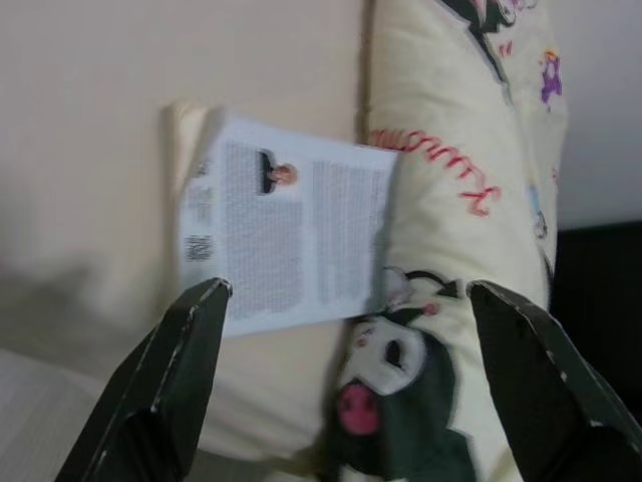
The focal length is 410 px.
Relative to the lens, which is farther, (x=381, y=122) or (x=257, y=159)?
(x=381, y=122)

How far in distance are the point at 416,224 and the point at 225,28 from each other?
0.20 metres

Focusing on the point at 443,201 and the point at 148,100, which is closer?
the point at 148,100

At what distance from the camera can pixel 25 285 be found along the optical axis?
18.8 cm

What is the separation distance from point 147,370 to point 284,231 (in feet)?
0.68

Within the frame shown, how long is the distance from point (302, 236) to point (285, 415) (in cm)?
12.8

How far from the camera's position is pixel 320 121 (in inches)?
13.49

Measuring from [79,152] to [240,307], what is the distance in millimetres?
124

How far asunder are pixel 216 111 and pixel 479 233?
21.6cm

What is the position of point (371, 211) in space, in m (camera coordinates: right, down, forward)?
(0.040, -0.022, 0.336)

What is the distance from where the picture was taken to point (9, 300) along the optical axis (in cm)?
18.7

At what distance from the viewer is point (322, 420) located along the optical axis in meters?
0.31

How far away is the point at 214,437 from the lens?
27.0 cm

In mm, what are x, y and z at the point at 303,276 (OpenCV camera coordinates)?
(-14, 28, 290)

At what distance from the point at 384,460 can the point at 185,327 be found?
0.787ft

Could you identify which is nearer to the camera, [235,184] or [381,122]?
[235,184]

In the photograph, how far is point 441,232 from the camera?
317mm

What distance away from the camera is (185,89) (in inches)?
10.01

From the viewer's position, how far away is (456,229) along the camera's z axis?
316 mm

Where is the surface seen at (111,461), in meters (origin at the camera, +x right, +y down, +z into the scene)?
(-0.032, 0.034, 0.061)

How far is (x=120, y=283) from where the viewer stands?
214 millimetres
